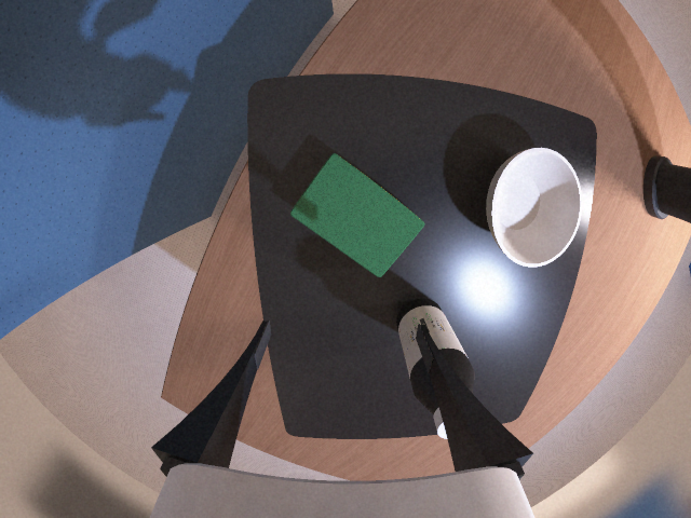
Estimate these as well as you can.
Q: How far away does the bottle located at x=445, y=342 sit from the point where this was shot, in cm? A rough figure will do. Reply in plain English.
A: Measured from the camera, the bottle located at x=445, y=342 is 20 centimetres away.
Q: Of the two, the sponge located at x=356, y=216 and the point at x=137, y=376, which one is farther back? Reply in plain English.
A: Between the sponge located at x=356, y=216 and the point at x=137, y=376, the one lying at greater depth is the point at x=137, y=376.
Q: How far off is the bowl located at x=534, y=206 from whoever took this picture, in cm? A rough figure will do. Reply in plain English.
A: The bowl located at x=534, y=206 has a depth from the camera of 23 centimetres.
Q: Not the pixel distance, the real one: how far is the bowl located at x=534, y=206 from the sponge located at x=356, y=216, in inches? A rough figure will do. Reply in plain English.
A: The bowl located at x=534, y=206 and the sponge located at x=356, y=216 sit about 7 inches from each other.
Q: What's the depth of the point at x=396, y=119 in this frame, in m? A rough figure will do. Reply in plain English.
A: The range from the camera to the point at x=396, y=119 is 0.21 metres.
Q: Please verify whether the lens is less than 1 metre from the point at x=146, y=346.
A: no
